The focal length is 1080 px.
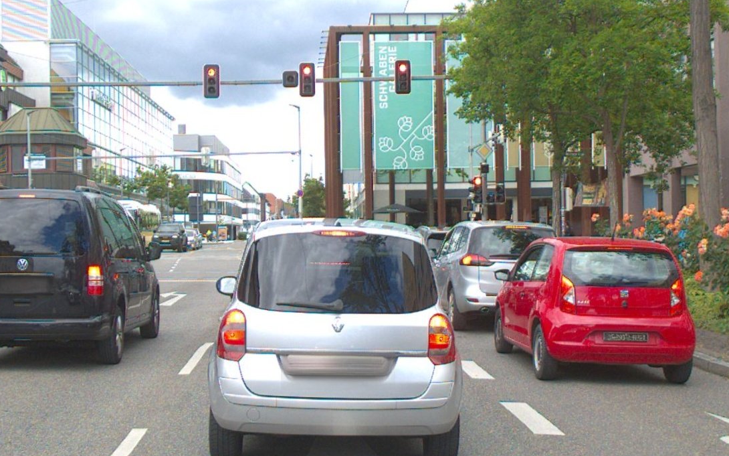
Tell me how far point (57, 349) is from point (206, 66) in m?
23.7

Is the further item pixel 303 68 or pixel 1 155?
pixel 1 155

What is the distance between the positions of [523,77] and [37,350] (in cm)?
1459

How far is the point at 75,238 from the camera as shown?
10.9 meters

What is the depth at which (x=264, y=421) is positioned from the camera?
6.64 m

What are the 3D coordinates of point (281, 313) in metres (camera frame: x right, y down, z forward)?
(-0.51, 0.50, 6.65)

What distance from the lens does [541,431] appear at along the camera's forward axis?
8416mm

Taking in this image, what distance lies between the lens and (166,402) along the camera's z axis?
9314 mm

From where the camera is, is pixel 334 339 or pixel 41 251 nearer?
pixel 334 339

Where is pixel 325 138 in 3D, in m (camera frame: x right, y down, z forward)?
(-2.88, -6.18, 78.61)

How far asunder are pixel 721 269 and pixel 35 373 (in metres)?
9.30

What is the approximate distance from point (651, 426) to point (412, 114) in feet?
187

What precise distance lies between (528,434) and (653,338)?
11.0 feet

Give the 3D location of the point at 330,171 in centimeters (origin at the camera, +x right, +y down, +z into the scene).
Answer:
(-226, -355, 7058)

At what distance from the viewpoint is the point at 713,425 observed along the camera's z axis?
8798 mm

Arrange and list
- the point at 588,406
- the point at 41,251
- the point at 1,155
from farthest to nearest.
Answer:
the point at 1,155 → the point at 41,251 → the point at 588,406

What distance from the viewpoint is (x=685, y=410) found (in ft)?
32.1

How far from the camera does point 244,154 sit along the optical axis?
64.9 metres

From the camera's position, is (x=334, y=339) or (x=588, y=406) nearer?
(x=334, y=339)

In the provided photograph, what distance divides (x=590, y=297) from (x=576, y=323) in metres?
0.45

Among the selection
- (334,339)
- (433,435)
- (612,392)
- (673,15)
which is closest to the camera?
(334,339)

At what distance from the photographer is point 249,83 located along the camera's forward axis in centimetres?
3472

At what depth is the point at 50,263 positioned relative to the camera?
1081 centimetres
